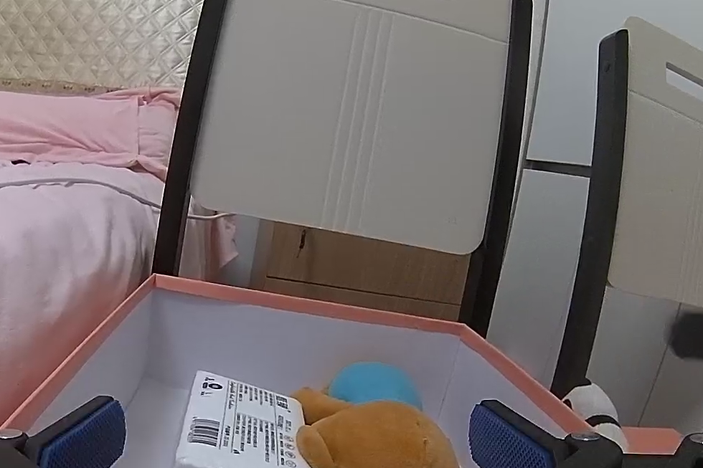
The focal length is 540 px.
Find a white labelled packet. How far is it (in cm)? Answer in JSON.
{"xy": [244, 443], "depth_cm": 31.3}
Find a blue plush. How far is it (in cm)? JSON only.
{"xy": [376, 385], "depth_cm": 43.7}
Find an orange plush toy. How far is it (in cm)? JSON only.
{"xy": [387, 464], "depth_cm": 31.3}
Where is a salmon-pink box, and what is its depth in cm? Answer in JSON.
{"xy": [299, 307], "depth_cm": 48.9}
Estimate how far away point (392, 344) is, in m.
0.50
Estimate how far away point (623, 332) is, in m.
0.90
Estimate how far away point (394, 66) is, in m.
0.50
